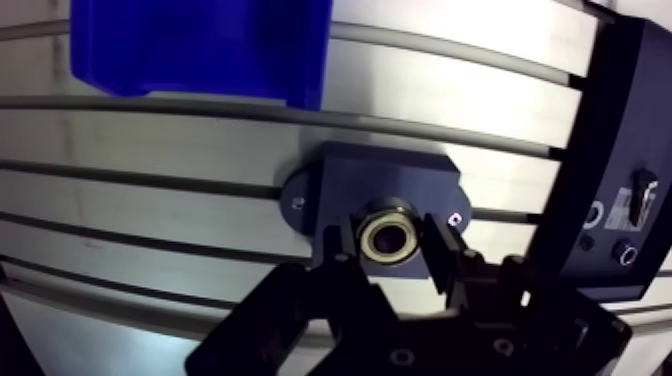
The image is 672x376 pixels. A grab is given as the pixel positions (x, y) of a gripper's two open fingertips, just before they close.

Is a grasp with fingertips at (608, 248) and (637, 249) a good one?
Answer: Yes

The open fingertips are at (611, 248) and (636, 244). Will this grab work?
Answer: Yes

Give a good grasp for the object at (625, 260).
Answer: [[616, 265], [630, 233]]

